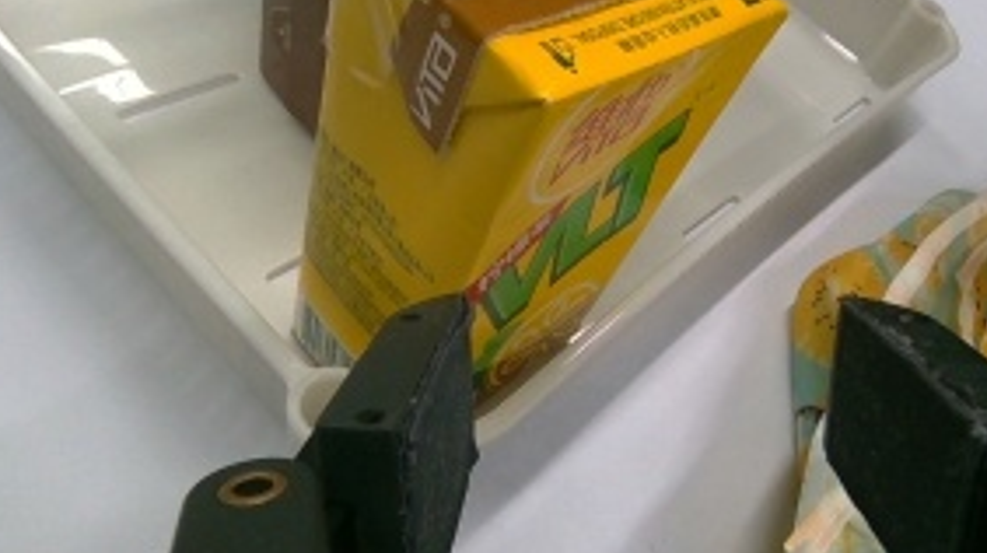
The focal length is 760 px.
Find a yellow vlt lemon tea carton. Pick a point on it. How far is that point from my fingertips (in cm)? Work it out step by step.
Where the fingertips would meet: at (646, 386), depth: about 11.2 cm
Yellow vlt lemon tea carton: at (547, 43), depth: about 9.9 cm
Ahead = object depth - fingertip depth = 9.9 - 11.2 = -1.3 cm
Right of the fingertips: about -1.4 cm
Down from the fingertips: about -4.5 cm
Straight-line distance = sqrt(ahead^2 + right^2 + down^2) = sqrt((-1.3)^2 + (-1.4)^2 + (-4.5)^2) = 4.9 cm
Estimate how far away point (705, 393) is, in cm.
21.9
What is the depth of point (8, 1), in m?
0.206
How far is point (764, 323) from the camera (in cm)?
24.2
